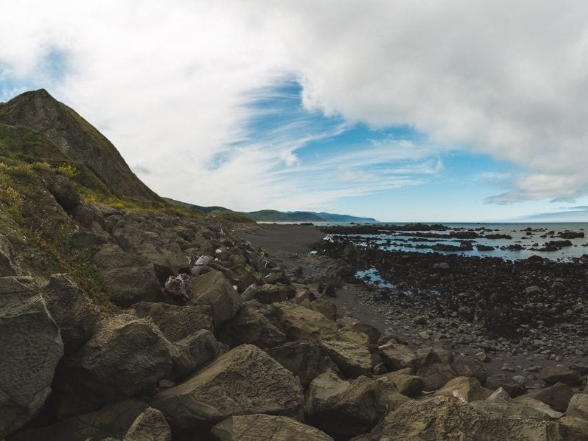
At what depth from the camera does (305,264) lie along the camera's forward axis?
35605 millimetres

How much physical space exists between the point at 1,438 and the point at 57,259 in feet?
17.1

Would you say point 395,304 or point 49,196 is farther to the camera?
point 395,304

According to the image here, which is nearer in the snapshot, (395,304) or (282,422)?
(282,422)

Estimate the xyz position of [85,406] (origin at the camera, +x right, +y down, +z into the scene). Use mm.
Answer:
(-3254, 2913, 5758)

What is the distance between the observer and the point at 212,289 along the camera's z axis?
30.7ft

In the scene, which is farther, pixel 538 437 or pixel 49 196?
pixel 49 196

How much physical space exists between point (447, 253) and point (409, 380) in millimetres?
45933

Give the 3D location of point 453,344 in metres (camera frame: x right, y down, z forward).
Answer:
(6.76, 5.23, 15.11)

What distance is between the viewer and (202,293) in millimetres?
9542

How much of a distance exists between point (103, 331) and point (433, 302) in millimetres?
20251

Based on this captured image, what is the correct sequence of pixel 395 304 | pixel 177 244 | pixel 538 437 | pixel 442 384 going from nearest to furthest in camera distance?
1. pixel 538 437
2. pixel 442 384
3. pixel 177 244
4. pixel 395 304

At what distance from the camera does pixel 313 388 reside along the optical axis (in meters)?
6.96

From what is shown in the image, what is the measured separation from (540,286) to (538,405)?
22713 mm

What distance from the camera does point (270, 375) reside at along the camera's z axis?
6335 millimetres

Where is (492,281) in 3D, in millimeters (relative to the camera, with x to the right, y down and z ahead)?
(16067, 4952, 28863)

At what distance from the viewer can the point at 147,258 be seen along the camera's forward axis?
37.9 ft

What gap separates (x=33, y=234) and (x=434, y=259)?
3909 centimetres

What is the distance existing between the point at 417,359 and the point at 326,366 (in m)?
4.13

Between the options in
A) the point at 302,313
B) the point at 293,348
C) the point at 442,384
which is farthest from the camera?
the point at 302,313

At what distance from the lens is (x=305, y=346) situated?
824 centimetres

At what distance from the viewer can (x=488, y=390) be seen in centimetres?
856

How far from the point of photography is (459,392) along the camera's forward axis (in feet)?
25.8
